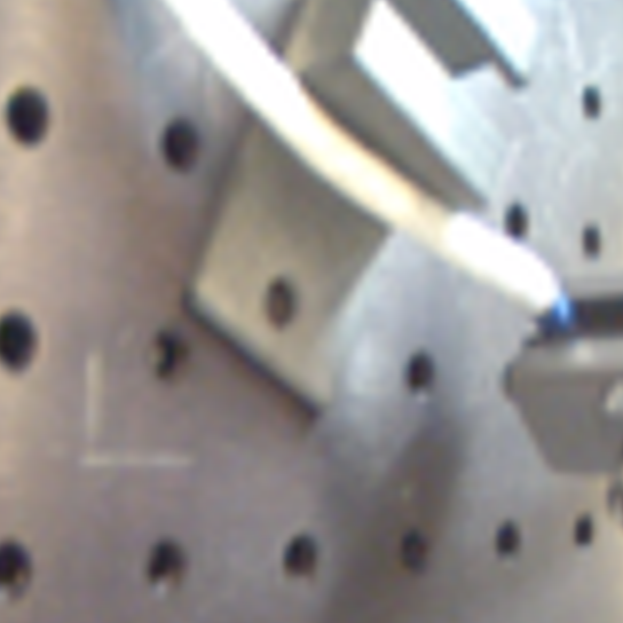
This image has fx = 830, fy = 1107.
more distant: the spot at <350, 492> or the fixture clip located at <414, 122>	the spot at <350, 492>
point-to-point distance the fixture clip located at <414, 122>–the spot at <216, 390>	4 centimetres
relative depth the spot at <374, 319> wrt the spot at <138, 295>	2 centimetres
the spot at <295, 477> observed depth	13 centimetres
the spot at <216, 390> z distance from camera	13 centimetres
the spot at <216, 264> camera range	12 centimetres
